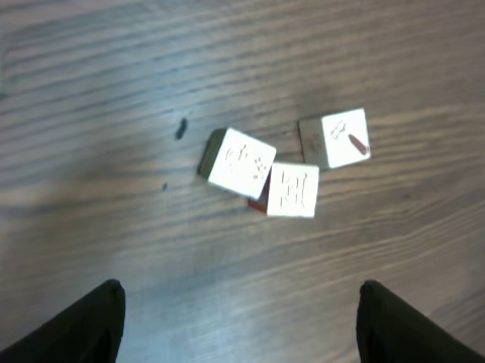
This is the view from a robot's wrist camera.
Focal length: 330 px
What vertical jog, in the end effector's frame, puts the fingertips in line with the block at column 334, row 140? Answer in millimetres. Number only. Count down as positive.
-11

How much approach distance remains between the fingertips and the block at column 334, row 140? Answer in millimetres. Number only.
109

